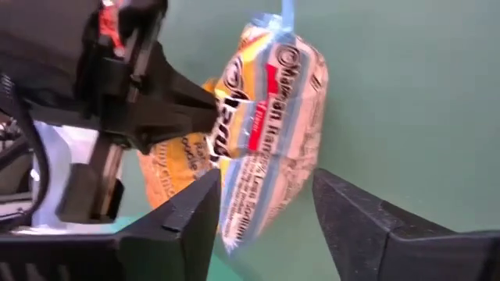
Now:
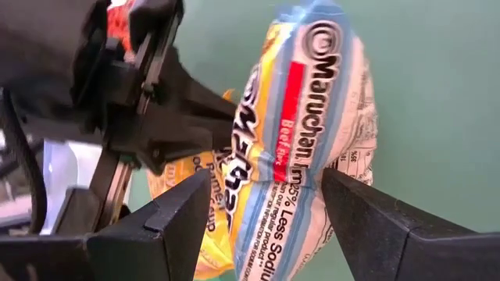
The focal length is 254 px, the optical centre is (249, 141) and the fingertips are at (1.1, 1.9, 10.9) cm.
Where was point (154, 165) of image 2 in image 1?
[142, 146]
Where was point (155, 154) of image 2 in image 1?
[143, 136]
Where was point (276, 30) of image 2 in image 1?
[250, 31]
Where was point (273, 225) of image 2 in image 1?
[248, 187]
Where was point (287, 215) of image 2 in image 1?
[258, 179]
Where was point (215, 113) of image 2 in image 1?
[194, 102]
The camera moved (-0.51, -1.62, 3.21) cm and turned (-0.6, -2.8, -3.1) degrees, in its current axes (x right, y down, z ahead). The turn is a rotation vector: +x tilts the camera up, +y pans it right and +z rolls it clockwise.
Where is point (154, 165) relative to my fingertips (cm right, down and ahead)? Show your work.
Match in image 1: (142, 146)
Lens distortion: small
Corrected for the turn = (142, 146) rotated by (0.6, 2.8, 3.1) degrees = (156, 138)
Disparity in y = 138 - 165 = -27 px
Pixels from centre = 138 - 141 = -3 px
Depth = (focal length * move down - pixels from centre * move ahead) / disparity = (254 * (-1.62) - (-3) * 3.21) / (-27) = (-411.48 - (-9.63)) / (-27) = -401.85 / (-27) = 14.9 cm
Right of the camera = (x - centre x) * depth / focal length = (154 - 249) * 14.9 / 254 = -5.6 cm
Down from the camera = (y - centre y) * depth / focal length = (165 - 141) * 14.9 / 254 = 1.4 cm
From the fingertips = (right, down, depth) - fingertips = (-5.6, 1.4, 14.9) - (1.1, 1.9, 10.9) = (-6.7, -0.5, 4.0) cm
Between the fingers? no
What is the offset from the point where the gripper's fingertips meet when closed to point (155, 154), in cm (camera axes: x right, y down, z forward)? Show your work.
Match in image 1: (143, 136)
Lens distortion: small
Corrected for the turn = (143, 136) rotated by (0.6, 2.8, 3.1) degrees = (158, 128)
Disparity in y = 128 - 154 = -26 px
Pixels from centre = 128 - 141 = -13 px
Depth = (focal length * move down - pixels from centre * move ahead) / disparity = (254 * (-1.62) - (-13) * 3.21) / (-26) = (-411.48 - (-41.73)) / (-26) = -369.75 / (-26) = 14.2 cm
Right of the camera = (x - centre x) * depth / focal length = (155 - 249) * 14.2 / 254 = -5.3 cm
Down from the camera = (y - centre y) * depth / focal length = (154 - 141) * 14.2 / 254 = 0.7 cm
From the fingertips = (right, down, depth) - fingertips = (-5.3, 0.7, 14.2) - (1.1, 1.9, 10.9) = (-6.4, -1.2, 3.3) cm
Between the fingers? no
